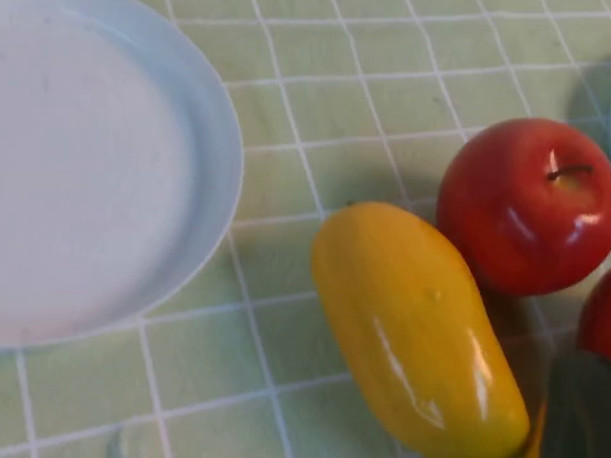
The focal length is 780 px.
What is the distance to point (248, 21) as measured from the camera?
17.14 inches

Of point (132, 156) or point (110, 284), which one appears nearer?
point (110, 284)

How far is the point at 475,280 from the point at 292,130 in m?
0.123

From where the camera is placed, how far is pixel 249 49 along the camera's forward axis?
16.74 inches

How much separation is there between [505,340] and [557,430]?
275 mm

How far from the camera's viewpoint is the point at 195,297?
0.345m

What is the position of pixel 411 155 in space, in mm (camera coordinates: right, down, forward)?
(57, -40, 418)

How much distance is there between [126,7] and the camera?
40.0cm

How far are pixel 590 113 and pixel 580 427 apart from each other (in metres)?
0.410

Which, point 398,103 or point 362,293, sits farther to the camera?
point 398,103

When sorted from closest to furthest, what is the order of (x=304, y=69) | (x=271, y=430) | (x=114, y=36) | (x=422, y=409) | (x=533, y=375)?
(x=422, y=409), (x=271, y=430), (x=533, y=375), (x=114, y=36), (x=304, y=69)

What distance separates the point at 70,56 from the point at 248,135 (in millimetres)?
94

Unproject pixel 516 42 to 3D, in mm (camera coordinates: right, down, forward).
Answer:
(130, -115, 484)

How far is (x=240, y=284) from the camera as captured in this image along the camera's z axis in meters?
0.354

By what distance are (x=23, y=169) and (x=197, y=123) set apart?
0.083m

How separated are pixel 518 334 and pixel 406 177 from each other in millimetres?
98

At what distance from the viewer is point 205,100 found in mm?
386

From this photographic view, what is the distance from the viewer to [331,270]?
315 millimetres

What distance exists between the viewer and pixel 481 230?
1.114ft

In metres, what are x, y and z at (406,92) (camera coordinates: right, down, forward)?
(0.057, -0.076, 0.440)

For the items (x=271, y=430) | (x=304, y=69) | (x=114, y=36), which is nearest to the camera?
(x=271, y=430)

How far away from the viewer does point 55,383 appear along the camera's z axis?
12.32 inches
